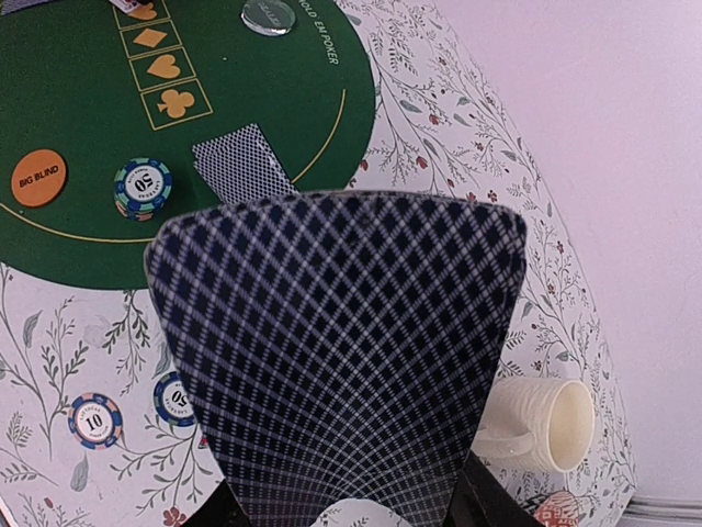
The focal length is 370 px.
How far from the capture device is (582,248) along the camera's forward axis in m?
0.484

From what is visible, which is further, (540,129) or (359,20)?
(540,129)

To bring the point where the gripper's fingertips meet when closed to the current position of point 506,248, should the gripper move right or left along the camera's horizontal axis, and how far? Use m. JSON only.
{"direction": "right", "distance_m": 0.021}

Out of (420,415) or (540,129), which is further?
(540,129)

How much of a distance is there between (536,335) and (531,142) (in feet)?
0.932

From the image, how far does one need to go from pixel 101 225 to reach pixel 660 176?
592 mm

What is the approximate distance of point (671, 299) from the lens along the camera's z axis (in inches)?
14.98

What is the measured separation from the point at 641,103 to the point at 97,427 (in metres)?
0.634

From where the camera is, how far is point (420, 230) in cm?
5.3

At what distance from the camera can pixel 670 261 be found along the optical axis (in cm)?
37.1

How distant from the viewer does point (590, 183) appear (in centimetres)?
44.0

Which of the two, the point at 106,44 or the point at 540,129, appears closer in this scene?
the point at 106,44

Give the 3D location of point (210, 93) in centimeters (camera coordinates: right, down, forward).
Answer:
(-12.9, -15.0, 29.7)

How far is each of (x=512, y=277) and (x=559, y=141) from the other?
515mm

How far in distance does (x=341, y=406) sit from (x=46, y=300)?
0.253 meters

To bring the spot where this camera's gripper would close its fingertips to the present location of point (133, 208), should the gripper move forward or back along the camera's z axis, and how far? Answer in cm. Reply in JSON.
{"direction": "forward", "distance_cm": 12.5}

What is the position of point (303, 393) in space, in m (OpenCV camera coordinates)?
(-0.008, 0.022, 0.060)

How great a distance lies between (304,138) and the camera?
1.079ft

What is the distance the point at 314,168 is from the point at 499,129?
30.9 cm

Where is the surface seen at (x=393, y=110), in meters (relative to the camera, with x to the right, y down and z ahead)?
(0.045, -0.168, 0.393)

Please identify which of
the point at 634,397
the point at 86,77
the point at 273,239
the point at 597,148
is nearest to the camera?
the point at 273,239

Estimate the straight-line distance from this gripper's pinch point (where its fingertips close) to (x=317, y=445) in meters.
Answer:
0.031

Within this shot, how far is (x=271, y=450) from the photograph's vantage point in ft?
0.201

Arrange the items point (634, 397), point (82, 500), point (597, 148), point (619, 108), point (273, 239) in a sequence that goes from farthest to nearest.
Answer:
point (634, 397) → point (597, 148) → point (619, 108) → point (82, 500) → point (273, 239)

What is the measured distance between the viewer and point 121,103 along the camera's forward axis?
0.257 m

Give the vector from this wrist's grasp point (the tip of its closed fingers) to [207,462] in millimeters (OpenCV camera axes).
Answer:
(-104, 90, 132)

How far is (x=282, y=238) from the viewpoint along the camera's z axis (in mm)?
49
